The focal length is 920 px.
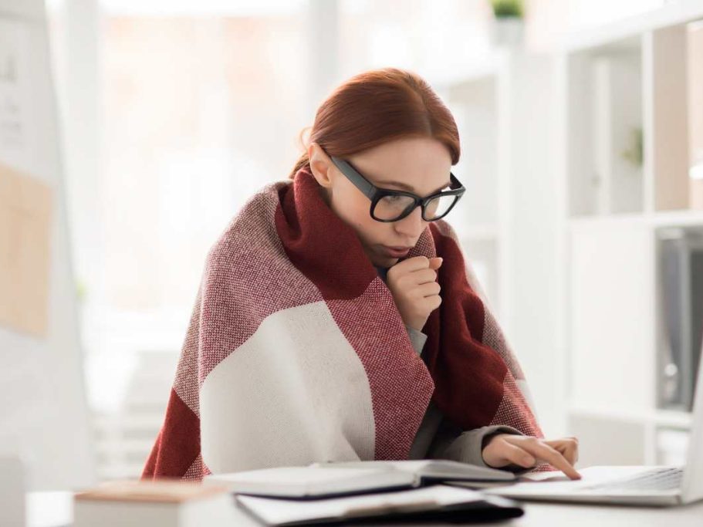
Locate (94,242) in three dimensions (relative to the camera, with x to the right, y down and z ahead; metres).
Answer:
(-1.00, -0.08, 3.60)

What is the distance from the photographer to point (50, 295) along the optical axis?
2.42 m

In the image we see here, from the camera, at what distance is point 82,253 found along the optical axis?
3.60 m

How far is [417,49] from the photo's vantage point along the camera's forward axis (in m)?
3.59

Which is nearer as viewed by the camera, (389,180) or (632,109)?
(389,180)

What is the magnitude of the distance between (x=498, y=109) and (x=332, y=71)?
887 mm

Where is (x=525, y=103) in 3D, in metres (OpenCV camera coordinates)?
(0.53, -0.49, 2.82)

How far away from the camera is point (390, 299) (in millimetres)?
1233

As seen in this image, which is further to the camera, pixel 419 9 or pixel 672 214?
pixel 419 9

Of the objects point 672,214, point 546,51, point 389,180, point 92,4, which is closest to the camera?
point 389,180

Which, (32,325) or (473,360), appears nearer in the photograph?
(473,360)

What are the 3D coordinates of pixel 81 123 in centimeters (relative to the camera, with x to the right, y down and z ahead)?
(-104, -54, 358)

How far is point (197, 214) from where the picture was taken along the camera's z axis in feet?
12.0

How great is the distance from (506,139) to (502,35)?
327 millimetres

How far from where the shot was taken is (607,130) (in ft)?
8.20

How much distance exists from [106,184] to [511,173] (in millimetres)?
1669

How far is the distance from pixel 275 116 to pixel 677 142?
1850mm

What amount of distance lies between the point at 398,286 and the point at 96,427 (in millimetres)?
2493

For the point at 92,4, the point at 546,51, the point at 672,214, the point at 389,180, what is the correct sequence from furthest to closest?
the point at 92,4 → the point at 546,51 → the point at 672,214 → the point at 389,180

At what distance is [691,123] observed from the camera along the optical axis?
7.06ft

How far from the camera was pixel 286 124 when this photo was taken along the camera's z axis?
146 inches

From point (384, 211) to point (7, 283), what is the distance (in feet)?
4.44

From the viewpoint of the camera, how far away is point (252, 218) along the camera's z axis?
132 centimetres
